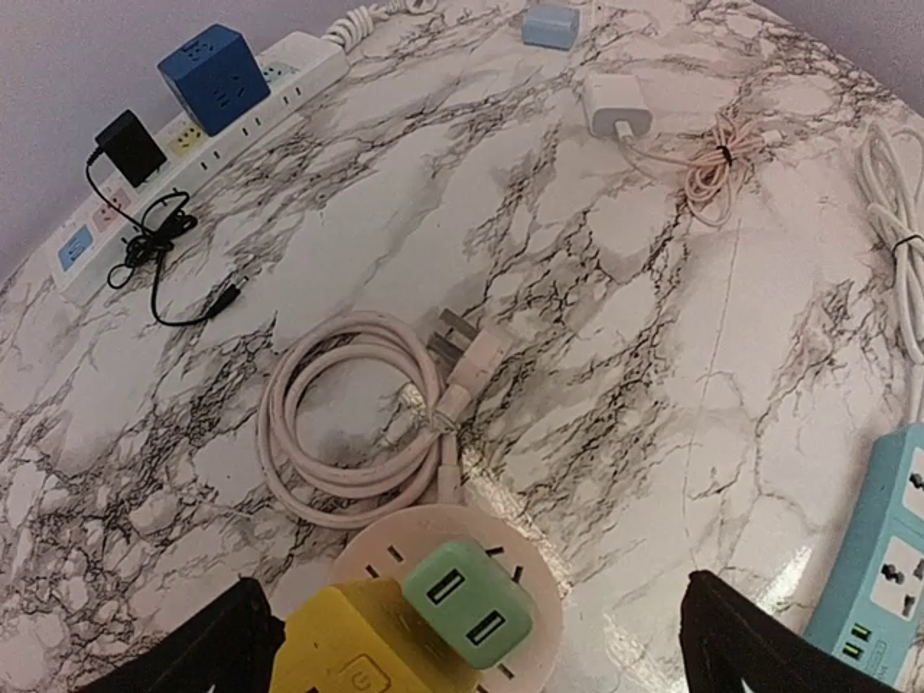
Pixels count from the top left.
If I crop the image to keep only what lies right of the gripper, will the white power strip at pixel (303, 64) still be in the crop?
no
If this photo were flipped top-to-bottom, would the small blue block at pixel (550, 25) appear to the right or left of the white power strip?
right
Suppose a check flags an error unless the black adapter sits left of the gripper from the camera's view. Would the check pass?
yes
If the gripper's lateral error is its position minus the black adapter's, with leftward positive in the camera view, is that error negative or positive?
negative
